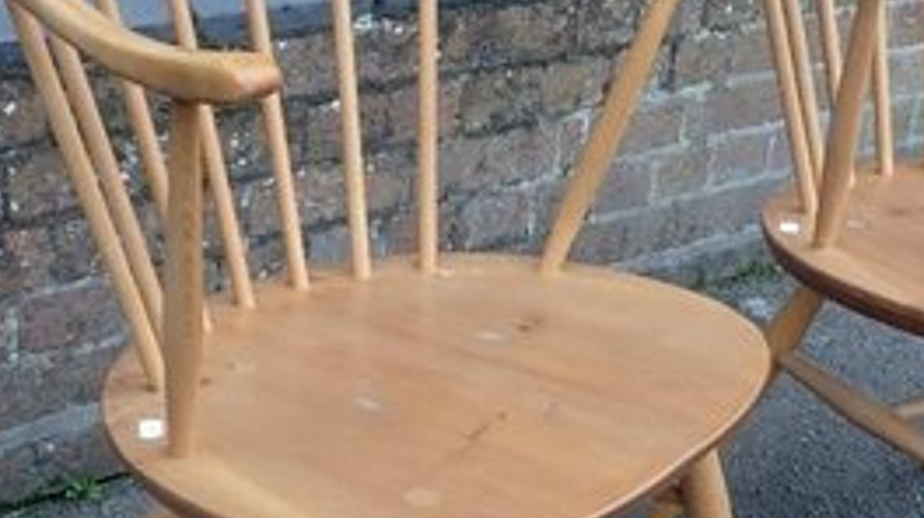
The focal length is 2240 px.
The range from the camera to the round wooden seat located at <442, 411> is 155 cm.
